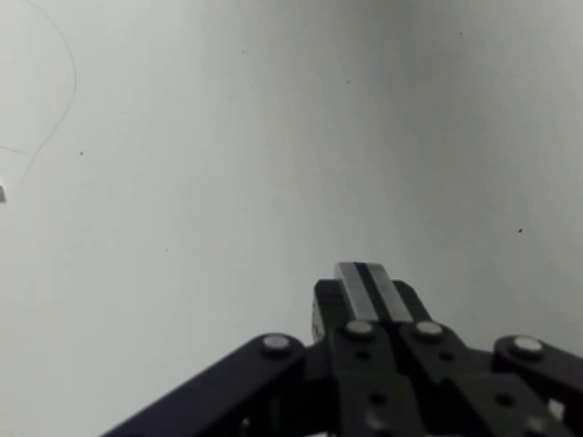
**Question:** How far into the scene is the surface at (456, 157), counting from the camera? Tell me briefly.
**Answer:** Depth: 13.3 inches.

**Question:** Measure how far the surface at (139, 45) and the surface at (347, 46) are from each other. Tell me briefly.
**Answer:** That's roughly 4.8 inches.

**Question:** The surface at (174, 333) is less than 27 inches from camera, true? True or false?
**Answer:** True.

**Question:** Distance of the surface at (61, 161) relative to the surface at (456, 157)? Tell me briefly.
**Answer:** 9.3 inches or so.

**Question:** Tell me how far into the scene the surface at (347, 46) sits, measured from the camera. Tell me briefly.
**Answer:** The camera is 13.2 inches from the surface at (347, 46).

**Question:** what depth is the surface at (142, 146) at
Tell me briefly.
**Answer:** I'd estimate 13.7 inches.

